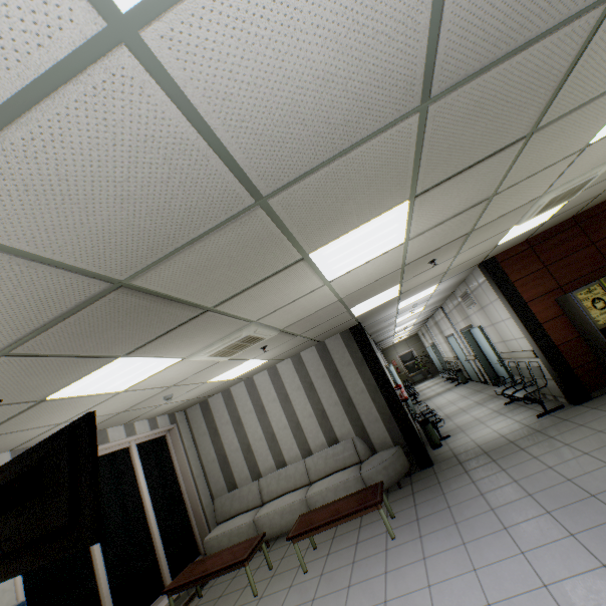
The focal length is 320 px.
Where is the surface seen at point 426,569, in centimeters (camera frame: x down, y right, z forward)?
(300, 140, 365)

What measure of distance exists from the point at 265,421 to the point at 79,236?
696 centimetres

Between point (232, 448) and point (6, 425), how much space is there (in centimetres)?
506

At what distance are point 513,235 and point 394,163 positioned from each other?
5030 mm

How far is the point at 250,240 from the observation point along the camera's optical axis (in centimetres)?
215

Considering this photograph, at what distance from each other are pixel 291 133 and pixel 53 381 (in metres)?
3.03

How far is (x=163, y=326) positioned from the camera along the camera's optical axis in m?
2.84

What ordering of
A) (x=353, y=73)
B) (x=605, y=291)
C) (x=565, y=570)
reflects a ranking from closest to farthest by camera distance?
(x=353, y=73) < (x=565, y=570) < (x=605, y=291)

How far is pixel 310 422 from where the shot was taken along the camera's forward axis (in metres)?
7.42

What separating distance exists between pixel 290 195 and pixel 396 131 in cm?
68

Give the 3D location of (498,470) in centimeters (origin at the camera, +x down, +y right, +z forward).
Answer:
(265, 311, 513)

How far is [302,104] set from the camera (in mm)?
1345

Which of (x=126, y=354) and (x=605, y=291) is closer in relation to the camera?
(x=126, y=354)

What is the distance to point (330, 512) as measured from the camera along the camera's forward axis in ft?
16.7

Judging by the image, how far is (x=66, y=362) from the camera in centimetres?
268

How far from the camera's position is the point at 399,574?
378cm

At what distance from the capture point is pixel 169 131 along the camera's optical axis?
1206mm

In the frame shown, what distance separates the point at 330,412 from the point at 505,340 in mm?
4781

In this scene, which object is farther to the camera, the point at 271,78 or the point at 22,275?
the point at 22,275

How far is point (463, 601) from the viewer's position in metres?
2.99

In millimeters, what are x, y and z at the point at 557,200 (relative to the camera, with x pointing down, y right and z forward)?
(-1489, 3671, 4589)

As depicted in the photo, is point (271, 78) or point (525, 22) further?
point (525, 22)

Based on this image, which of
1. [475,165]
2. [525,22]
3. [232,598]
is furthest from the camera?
[232,598]
